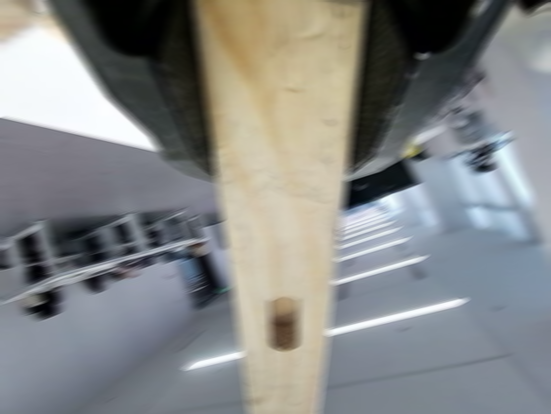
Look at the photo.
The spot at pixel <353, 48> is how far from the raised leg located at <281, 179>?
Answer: Around 3.8 centimetres.
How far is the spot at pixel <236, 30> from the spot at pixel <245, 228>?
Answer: Around 5.5 centimetres.
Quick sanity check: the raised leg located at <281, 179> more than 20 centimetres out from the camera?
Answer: No.
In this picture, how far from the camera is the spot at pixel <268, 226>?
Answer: Around 8.6 centimetres.
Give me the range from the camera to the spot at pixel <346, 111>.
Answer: Around 6.9 centimetres.
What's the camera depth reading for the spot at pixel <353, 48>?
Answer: Around 6.2 centimetres.
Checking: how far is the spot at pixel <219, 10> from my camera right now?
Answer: Around 5.8 centimetres.
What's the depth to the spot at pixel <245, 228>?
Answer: Around 8.7 centimetres.
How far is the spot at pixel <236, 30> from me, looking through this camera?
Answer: Around 5.9 centimetres.
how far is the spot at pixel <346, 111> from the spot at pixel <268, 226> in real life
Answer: Around 4.2 centimetres.
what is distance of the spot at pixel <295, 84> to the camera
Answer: Around 6.5 centimetres.
